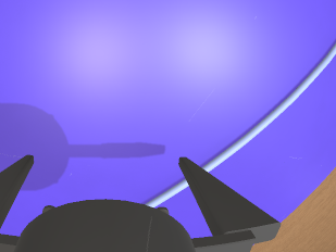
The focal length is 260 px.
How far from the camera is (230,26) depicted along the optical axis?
160 mm

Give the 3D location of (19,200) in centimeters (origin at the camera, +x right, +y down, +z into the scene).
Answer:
(-10.3, 5.6, 16.0)

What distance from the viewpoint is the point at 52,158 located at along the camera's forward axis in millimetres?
156

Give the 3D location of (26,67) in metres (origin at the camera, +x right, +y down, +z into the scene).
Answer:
(-0.082, -0.034, 0.133)

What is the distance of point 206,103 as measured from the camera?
0.173m

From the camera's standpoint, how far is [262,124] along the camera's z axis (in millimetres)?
187

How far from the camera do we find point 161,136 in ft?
0.564

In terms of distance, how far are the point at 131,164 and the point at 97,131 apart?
0.033 m

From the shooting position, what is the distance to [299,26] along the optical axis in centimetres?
17.6

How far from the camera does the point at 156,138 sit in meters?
0.171

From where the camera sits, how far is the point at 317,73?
0.189m

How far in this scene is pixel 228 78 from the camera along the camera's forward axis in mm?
172

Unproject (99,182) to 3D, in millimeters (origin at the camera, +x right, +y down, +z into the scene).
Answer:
(-46, 39, 171)
